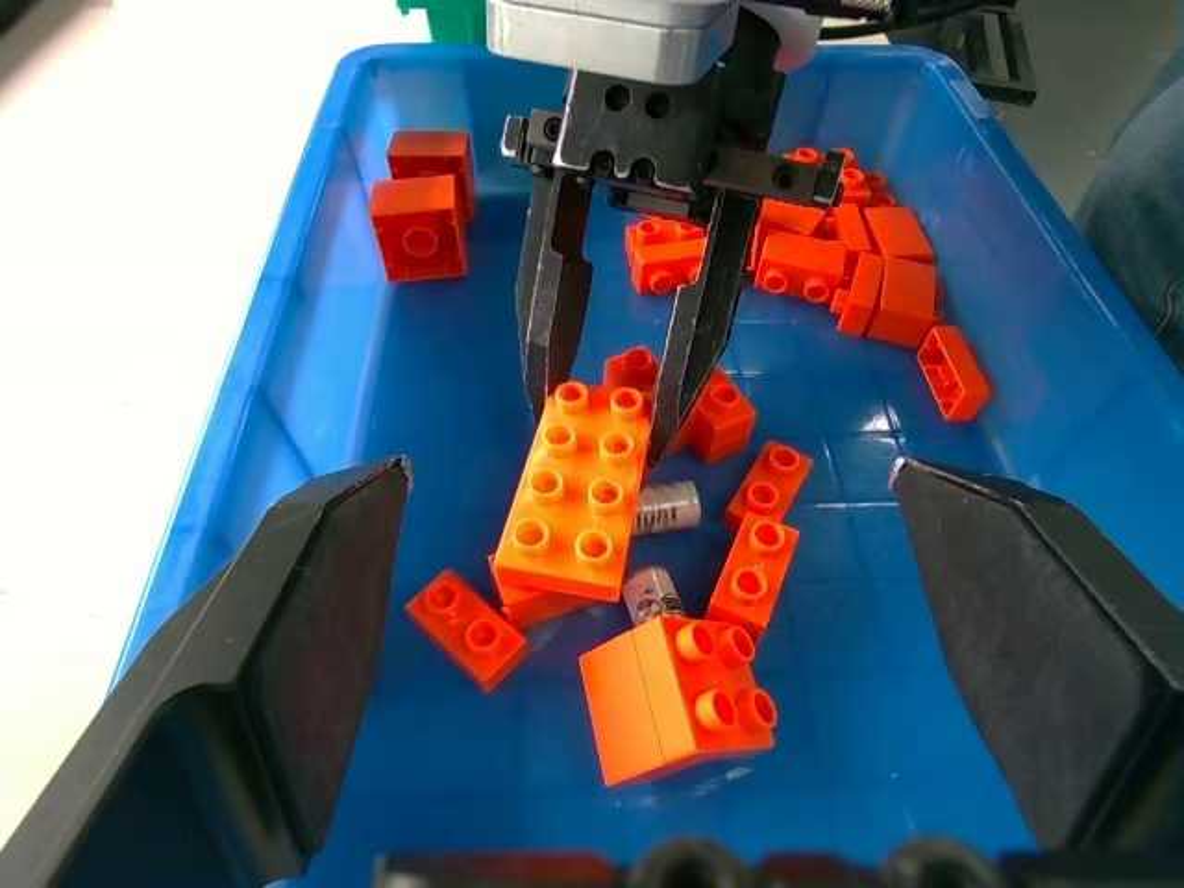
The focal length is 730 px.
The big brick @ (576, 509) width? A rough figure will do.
It's about 3 centimeters across.
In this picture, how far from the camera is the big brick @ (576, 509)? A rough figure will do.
Estimated at 18 centimeters.
